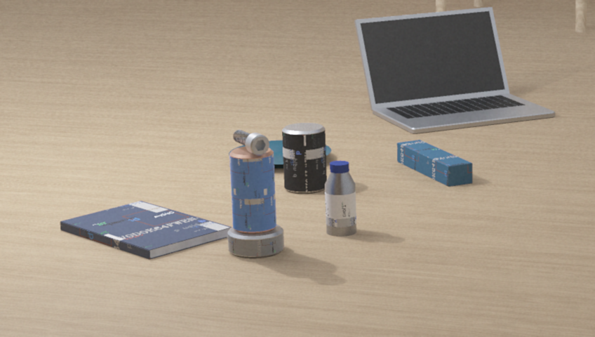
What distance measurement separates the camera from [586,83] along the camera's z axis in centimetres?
358.3

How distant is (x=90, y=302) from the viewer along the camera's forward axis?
2254 millimetres

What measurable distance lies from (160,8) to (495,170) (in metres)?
2.244

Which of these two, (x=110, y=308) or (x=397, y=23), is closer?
(x=110, y=308)

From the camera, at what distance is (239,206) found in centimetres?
241.5

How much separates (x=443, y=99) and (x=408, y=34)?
15.4 cm

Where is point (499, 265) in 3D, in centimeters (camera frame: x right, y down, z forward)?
(29.3, 14.0, 234.9)

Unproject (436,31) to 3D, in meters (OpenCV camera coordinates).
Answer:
(0.295, -0.291, 3.438)

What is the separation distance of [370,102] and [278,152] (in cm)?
38.0

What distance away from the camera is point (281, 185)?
2829 mm

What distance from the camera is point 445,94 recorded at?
3413 mm

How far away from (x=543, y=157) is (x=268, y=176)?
28.96 inches

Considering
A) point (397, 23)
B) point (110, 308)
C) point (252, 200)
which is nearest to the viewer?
point (110, 308)

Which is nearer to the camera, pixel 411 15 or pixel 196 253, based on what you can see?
pixel 196 253

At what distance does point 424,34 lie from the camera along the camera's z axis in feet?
11.248

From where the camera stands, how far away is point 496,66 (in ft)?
11.357

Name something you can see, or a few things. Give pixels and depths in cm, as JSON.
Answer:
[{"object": "can", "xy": [256, 243], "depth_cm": 241.3}, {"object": "bolt", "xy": [252, 142], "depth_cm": 237.6}]

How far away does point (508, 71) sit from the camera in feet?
12.299
